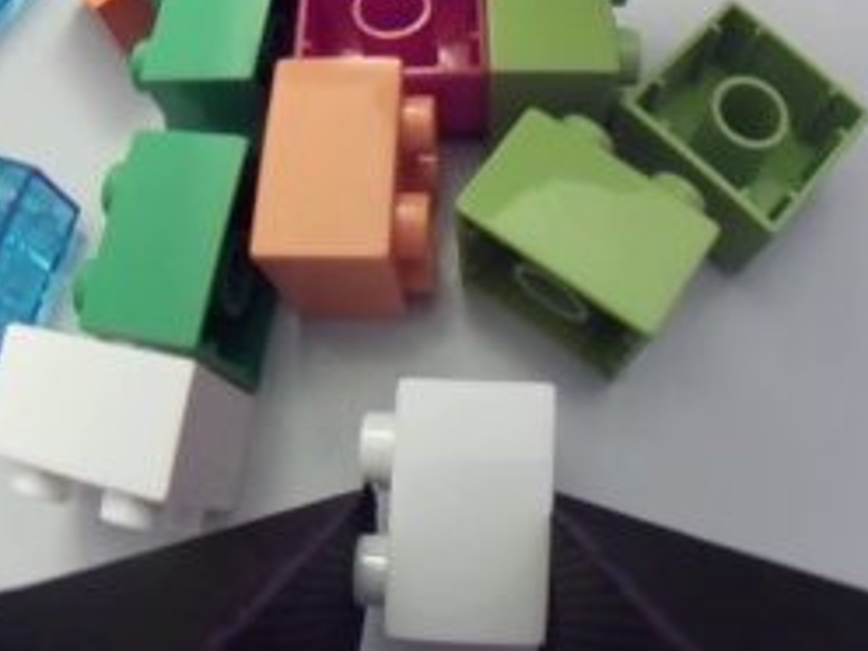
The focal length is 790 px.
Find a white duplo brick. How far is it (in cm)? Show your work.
Position in the image: (477, 470)
Endpoints: (451, 643), (460, 381)
Span in pixels = sqrt((460 - 451)^2 + (643 - 381)^2) = 262 px
Real span: about 3.1 cm
Depth = focal length * real span / span in pixels = 790 * 3.1 / 262 = 9.3 cm
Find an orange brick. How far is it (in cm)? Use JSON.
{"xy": [341, 183], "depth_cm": 10.7}
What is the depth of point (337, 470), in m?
0.126
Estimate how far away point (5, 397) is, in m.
0.100
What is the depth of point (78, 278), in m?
0.107
